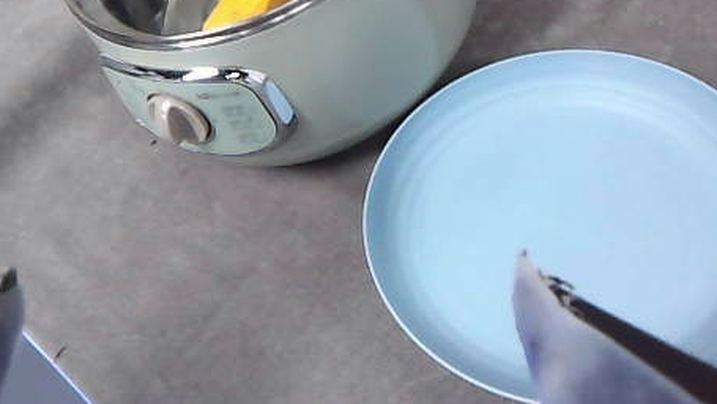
**Give the lateral move that would center the gripper on the plate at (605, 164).
(A) 17.6 centimeters left (B) 17.6 centimeters right**
(B) 17.6 centimeters right

**Determine the axial distance between the fingertips and the plate.
(A) 35.5 centimeters (B) 23.4 centimeters (C) 15.4 centimeters (D) 10.1 centimeters**
(B) 23.4 centimeters

